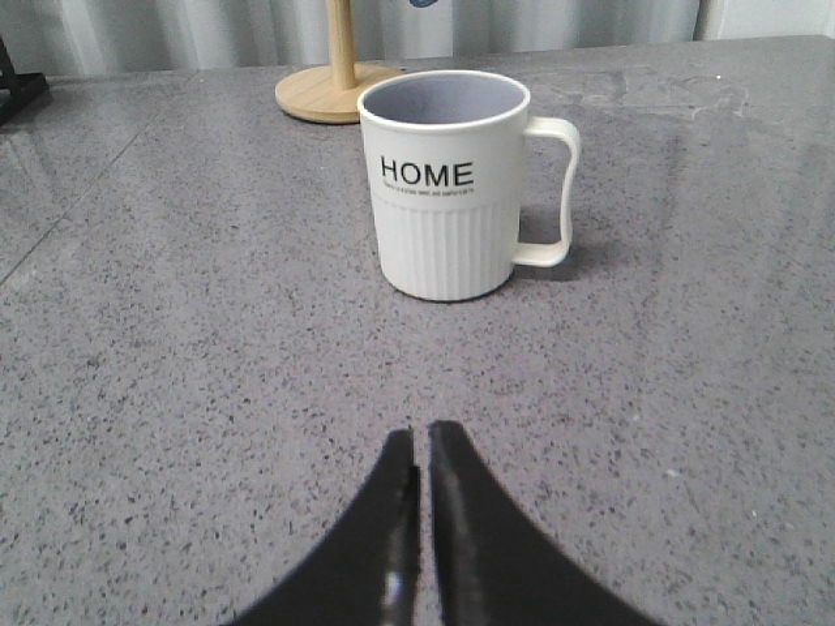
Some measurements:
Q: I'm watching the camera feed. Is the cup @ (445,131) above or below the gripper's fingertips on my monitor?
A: above
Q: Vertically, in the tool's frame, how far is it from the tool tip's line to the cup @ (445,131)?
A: up 1.6 in
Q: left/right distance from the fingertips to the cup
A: right 0.4 in
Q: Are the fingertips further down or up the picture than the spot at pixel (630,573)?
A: up
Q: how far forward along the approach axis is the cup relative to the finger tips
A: ~7.5 in
